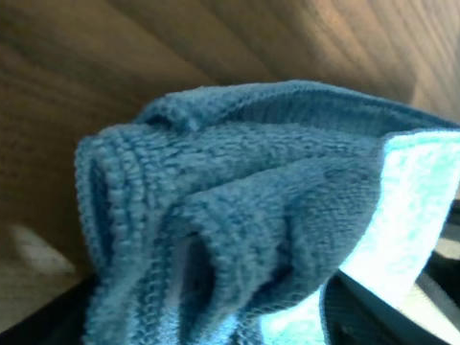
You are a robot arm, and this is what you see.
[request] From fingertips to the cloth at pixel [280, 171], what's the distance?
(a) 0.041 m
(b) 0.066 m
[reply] a
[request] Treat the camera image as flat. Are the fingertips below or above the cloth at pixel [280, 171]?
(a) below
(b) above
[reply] a
